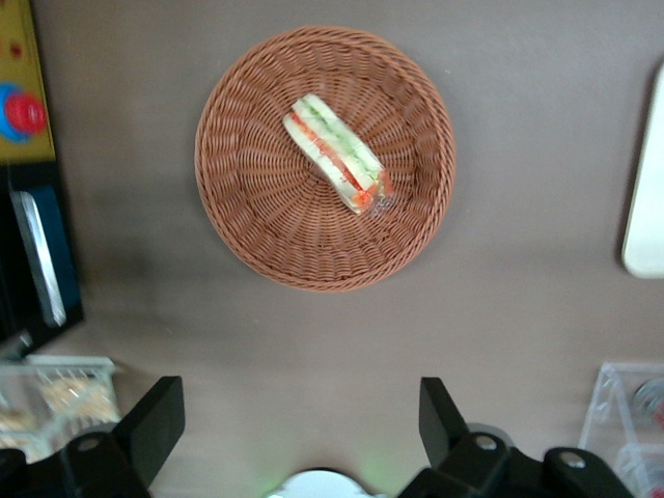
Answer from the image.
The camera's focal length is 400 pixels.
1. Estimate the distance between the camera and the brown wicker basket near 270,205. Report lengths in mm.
511 mm
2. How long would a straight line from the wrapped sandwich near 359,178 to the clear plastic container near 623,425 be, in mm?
562 mm
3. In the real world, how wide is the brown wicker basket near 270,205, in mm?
289 mm
